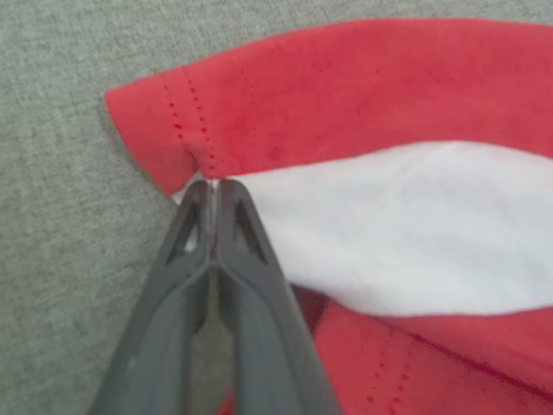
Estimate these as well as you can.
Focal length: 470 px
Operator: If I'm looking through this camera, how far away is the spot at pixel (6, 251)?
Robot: Approximately 3.3 inches.
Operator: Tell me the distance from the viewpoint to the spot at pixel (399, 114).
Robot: Approximately 4.7 inches.
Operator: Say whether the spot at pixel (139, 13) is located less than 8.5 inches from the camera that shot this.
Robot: Yes.
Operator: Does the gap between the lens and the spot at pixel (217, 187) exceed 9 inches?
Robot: No.
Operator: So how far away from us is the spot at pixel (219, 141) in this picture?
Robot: Approximately 3.9 inches.
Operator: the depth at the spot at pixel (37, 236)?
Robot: Approximately 3.4 inches.
